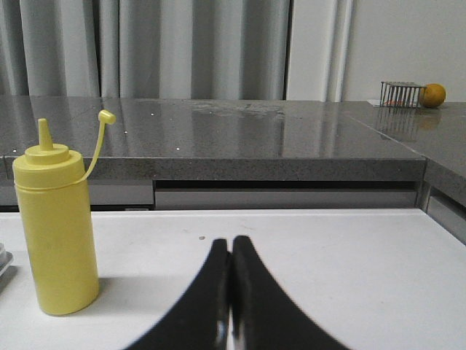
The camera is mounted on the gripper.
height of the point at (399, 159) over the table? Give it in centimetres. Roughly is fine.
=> 9
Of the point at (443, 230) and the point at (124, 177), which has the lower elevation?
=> point at (443, 230)
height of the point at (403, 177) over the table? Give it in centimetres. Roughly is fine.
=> 6
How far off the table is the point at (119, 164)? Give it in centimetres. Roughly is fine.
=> 8
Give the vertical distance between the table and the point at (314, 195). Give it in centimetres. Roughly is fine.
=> 2
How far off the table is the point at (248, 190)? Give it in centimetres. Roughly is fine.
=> 3
